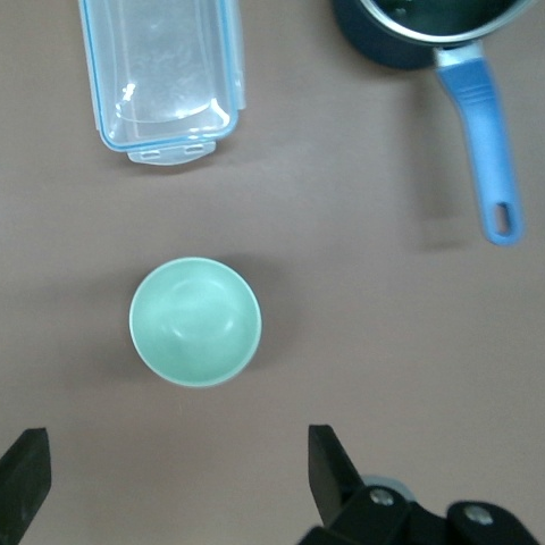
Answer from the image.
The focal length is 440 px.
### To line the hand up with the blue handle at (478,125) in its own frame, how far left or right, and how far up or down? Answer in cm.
You'd move 23.4 cm right and 15.8 cm up.

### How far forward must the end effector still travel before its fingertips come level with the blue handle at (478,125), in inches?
8.3 in forward.

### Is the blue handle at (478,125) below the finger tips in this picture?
No.

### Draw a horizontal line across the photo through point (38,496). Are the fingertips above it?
Yes.

